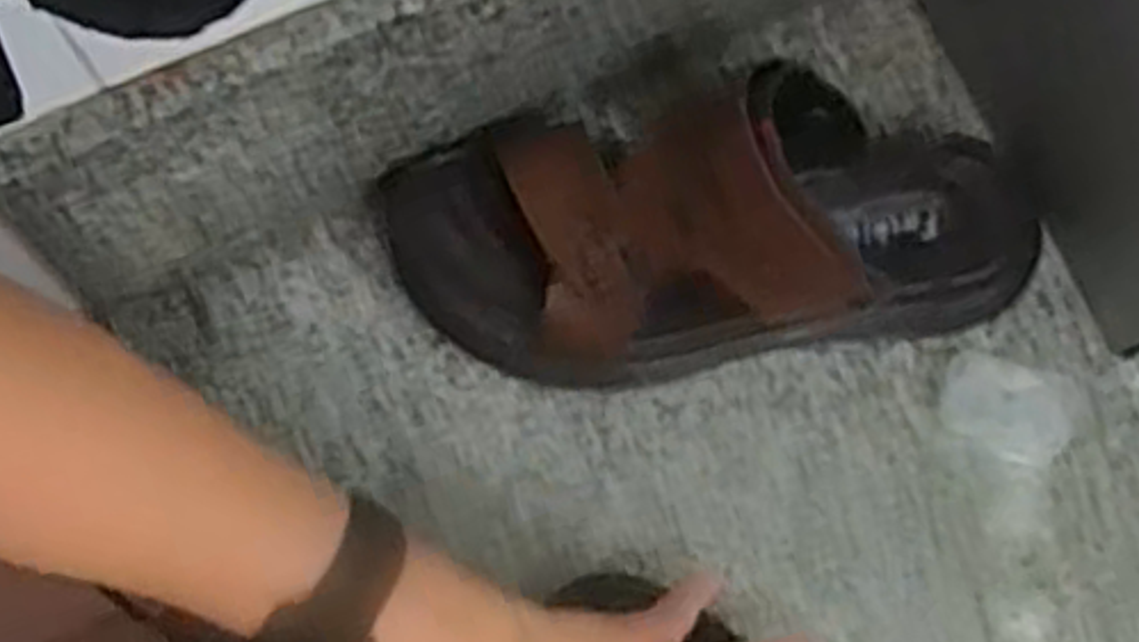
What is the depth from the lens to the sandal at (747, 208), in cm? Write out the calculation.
Edge pixels: (397, 278), (1011, 170)
Real size across the view ~ 27.0 cm
Size in pixels = sqrt((1011 - 397)**2 + (278 - 170)**2) = 623 px
Focal length ~ 1360 px
Depth = focal length * real size / size in pixels = 1360 * 27.0 / 623 = 58.9 cm
